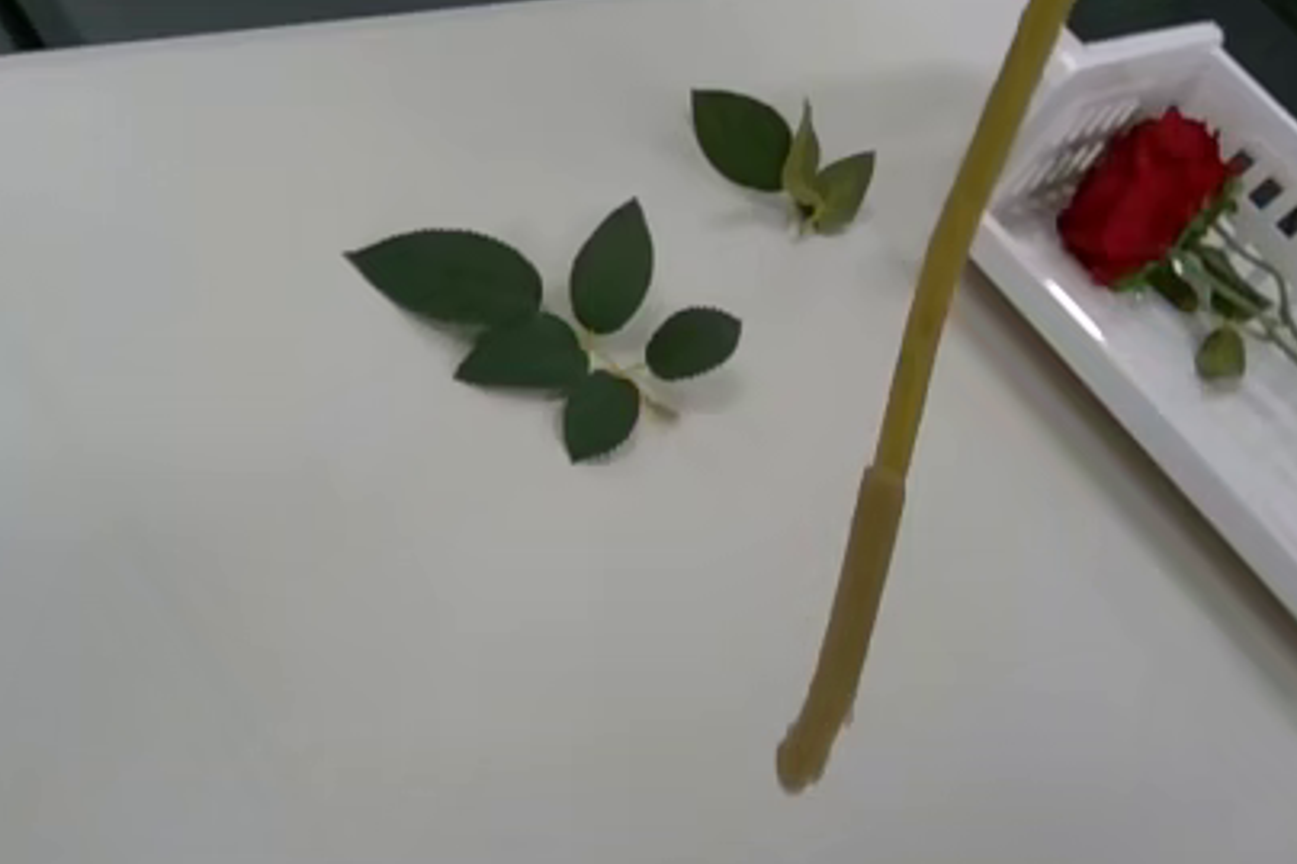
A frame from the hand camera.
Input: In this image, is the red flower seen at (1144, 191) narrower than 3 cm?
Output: Nope.
